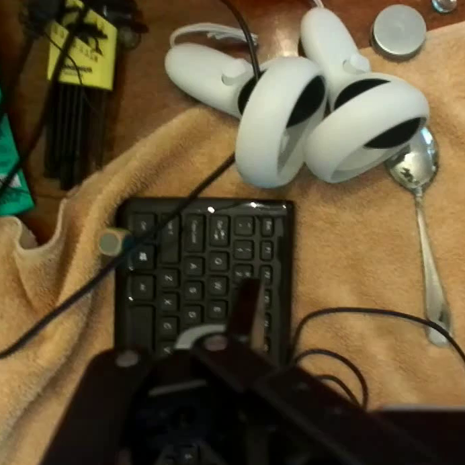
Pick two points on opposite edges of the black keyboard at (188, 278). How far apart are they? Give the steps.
Physical size ≈ 13.5 cm
Opposite edges: (116, 276), (291, 283)
Size in the image = √((291 - 116)² + (283 - 276)²) = 175 px
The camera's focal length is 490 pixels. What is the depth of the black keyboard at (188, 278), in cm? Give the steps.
Depth = focal length × physical size / size in the image = 490 × 13.5 / 175 = 37.8 cm
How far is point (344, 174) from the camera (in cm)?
38.4
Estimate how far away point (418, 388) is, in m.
0.413
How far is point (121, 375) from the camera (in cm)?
10.1
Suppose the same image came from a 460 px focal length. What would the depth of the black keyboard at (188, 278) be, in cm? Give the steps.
Depth = focal length × physical size / size in the image = 460 × 13.5 / 175 = 35.5 cm
